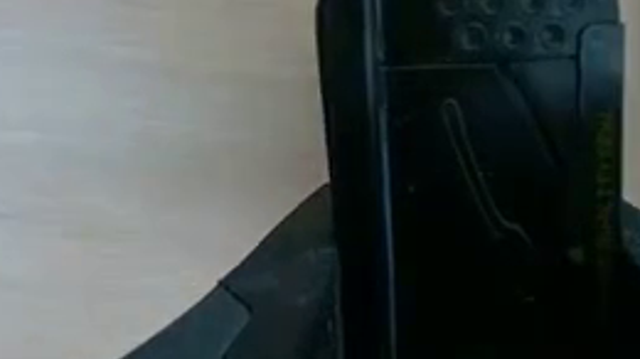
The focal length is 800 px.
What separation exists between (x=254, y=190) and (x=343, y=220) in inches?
3.55

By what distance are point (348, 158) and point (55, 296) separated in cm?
11.8

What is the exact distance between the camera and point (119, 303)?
183 millimetres

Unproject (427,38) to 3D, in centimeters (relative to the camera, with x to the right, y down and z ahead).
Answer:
(1.1, -1.5, 8.2)

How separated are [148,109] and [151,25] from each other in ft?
0.06

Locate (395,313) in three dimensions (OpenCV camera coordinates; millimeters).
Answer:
(8, 14, 86)

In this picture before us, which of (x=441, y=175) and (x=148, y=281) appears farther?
(x=148, y=281)

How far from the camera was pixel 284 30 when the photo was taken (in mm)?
170

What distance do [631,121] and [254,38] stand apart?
8.4 cm

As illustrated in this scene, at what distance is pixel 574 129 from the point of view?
0.08 metres

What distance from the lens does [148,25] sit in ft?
0.56

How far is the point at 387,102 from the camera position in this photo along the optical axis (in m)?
0.08

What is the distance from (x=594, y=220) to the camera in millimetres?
86

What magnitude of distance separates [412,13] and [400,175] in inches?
0.68

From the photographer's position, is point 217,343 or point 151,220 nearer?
point 217,343

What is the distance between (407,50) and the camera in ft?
0.27

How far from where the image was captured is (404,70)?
82mm

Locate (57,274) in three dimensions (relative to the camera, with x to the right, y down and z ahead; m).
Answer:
(-0.056, 0.020, 0.183)

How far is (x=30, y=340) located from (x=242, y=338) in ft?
0.44

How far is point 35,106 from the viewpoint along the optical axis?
0.578 ft
